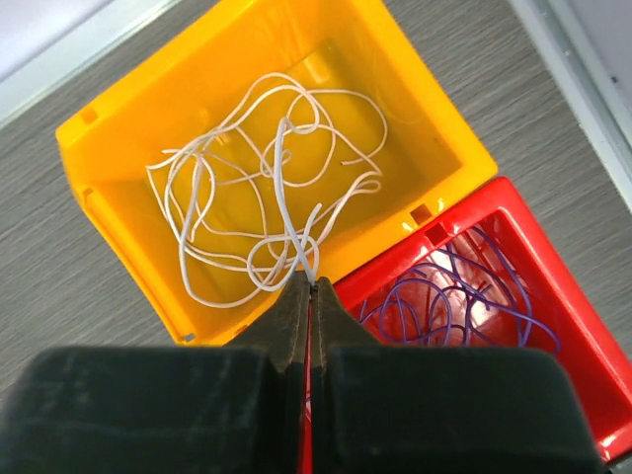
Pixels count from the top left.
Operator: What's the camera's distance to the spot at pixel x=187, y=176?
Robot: Approximately 237 millimetres.
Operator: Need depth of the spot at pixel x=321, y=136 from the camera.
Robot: Approximately 229 millimetres.
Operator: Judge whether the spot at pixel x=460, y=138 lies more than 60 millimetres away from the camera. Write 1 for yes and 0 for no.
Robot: 1
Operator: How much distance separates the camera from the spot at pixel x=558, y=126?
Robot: That's 221 millimetres.
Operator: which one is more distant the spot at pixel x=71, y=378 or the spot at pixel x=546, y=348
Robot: Looks like the spot at pixel x=546, y=348.
